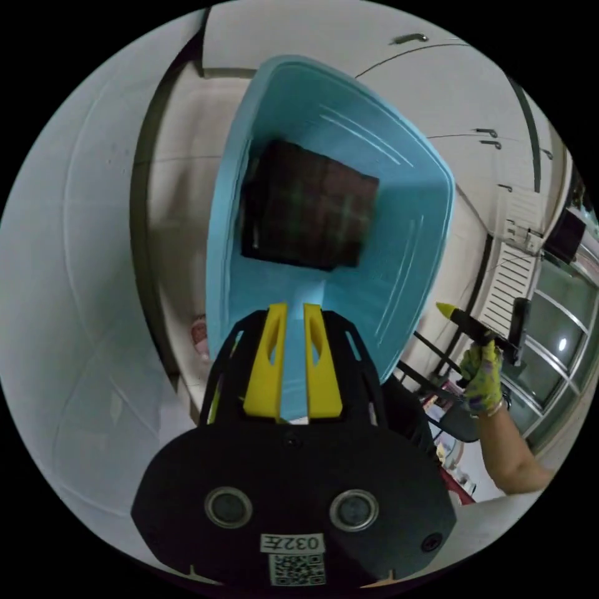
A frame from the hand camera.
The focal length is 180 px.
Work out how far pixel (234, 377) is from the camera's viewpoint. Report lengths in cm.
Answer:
7.2
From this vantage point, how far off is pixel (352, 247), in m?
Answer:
0.374
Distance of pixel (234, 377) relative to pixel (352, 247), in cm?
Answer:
37.4
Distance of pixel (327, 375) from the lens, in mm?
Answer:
74
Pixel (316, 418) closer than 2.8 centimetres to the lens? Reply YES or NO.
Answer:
NO
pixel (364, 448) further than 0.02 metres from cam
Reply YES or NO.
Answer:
YES
